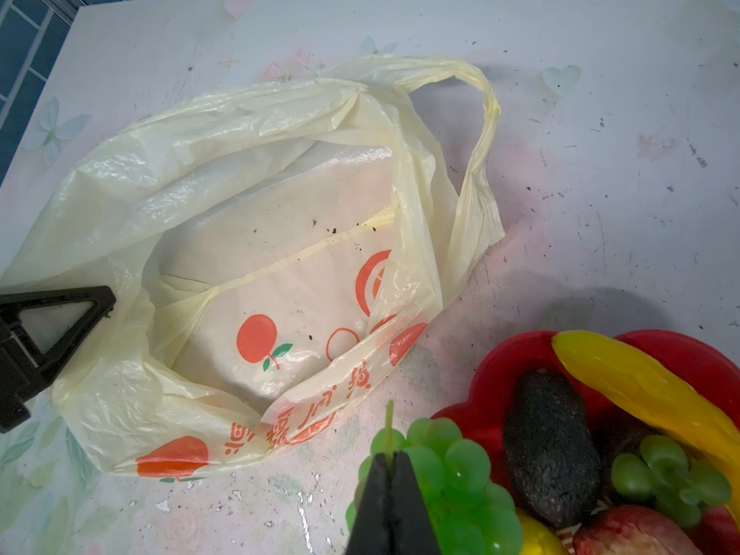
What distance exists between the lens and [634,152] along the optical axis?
0.264m

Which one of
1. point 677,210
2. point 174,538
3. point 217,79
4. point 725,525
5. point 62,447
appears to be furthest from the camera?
point 217,79

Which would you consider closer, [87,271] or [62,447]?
[87,271]

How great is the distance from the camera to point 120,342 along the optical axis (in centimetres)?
27.1

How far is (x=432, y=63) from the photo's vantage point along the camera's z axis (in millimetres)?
225

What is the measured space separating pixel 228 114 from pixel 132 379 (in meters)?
0.214

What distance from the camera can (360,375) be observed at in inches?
9.01

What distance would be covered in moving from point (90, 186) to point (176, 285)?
15.4 centimetres

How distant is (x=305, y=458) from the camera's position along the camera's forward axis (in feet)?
0.879

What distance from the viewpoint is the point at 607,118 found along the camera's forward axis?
0.277 metres

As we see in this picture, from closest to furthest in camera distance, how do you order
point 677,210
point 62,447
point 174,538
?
1. point 677,210
2. point 174,538
3. point 62,447

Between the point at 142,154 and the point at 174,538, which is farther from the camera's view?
the point at 174,538

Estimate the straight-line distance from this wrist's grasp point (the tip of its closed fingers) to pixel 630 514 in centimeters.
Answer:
15.5

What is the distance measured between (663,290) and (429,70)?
0.775ft

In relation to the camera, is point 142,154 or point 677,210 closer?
point 142,154

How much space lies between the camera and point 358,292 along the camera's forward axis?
294mm

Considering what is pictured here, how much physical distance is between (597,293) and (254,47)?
485 millimetres

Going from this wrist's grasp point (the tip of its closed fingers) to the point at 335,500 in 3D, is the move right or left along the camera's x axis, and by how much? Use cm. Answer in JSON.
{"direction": "left", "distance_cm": 3.3}

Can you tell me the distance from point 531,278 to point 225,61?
1.524 feet

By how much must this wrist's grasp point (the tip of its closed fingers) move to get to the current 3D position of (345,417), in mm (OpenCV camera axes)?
(-25, 60, 175)

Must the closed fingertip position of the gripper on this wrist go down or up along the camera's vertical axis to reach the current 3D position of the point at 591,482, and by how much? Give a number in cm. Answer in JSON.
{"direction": "down", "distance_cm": 5.7}

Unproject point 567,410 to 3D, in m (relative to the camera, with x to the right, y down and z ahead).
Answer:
(0.120, 0.075, 0.181)

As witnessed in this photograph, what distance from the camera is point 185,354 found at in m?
0.324

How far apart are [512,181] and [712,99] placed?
0.175 meters

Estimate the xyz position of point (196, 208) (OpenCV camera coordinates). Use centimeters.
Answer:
(-14.0, -5.2, 26.1)

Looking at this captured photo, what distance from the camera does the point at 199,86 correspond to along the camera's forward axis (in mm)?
437

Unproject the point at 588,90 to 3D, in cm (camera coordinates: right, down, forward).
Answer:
(20.7, -16.3, 28.9)
